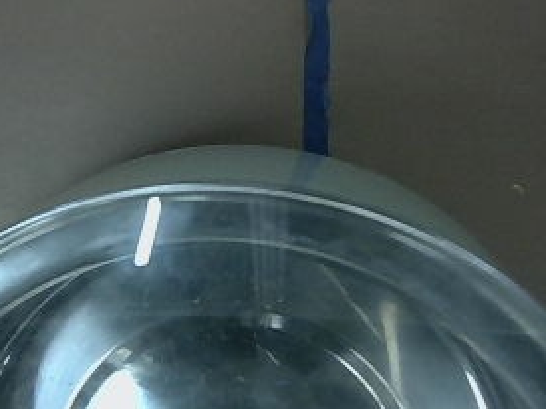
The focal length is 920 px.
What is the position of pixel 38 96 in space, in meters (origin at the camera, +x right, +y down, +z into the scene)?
(-0.094, -0.043, 0.367)

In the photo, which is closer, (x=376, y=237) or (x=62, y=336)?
(x=376, y=237)

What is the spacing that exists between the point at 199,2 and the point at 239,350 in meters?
0.136

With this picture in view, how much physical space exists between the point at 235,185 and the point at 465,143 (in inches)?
6.04

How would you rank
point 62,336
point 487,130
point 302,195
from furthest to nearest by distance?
point 487,130
point 62,336
point 302,195

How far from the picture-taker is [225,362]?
343 millimetres

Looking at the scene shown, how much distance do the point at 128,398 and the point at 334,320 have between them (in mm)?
82

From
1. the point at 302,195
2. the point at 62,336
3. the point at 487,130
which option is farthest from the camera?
the point at 487,130

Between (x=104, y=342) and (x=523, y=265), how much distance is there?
0.166 m

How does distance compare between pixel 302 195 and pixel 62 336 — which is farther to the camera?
pixel 62 336

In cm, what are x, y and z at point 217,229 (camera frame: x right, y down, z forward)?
(-1.5, 0.7, 24.8)

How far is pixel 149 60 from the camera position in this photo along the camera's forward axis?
0.365 m

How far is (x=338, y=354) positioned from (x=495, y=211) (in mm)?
87

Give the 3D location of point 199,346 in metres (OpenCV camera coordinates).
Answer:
(-0.027, 0.052, 0.341)

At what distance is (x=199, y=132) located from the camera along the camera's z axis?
36.7cm

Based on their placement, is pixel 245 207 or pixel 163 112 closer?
pixel 245 207

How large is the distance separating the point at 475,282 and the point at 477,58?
14.5 centimetres

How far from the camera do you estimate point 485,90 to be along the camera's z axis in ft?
1.189

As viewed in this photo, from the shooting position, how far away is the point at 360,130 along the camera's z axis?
0.365 metres

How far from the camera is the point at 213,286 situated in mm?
333

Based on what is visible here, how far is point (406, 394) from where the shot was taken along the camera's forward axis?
336 mm

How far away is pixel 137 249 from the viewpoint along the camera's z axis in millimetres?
251

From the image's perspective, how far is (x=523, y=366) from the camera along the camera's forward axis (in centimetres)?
24.6
